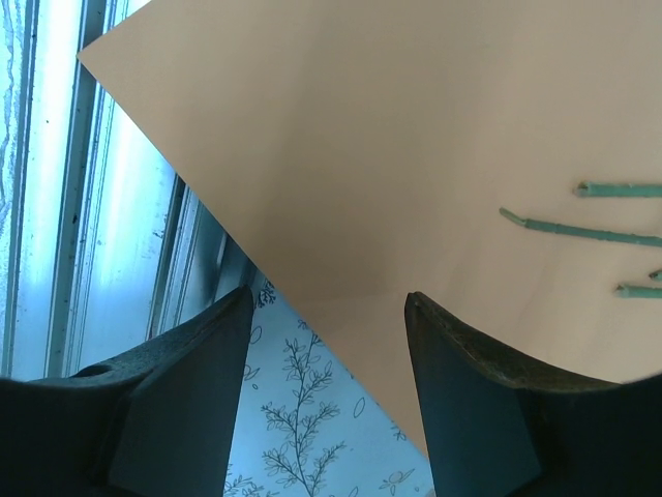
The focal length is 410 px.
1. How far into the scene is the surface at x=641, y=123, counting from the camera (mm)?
It's 168 millimeters away.
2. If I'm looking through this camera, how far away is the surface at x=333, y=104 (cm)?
Around 13.1 centimeters.
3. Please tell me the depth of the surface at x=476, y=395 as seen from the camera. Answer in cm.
I'd estimate 7.7 centimeters.
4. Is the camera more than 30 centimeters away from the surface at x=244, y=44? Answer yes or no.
No.
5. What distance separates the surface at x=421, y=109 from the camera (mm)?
Around 140 millimeters.
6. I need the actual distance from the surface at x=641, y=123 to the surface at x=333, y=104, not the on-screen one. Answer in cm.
roughly 13.4 centimeters
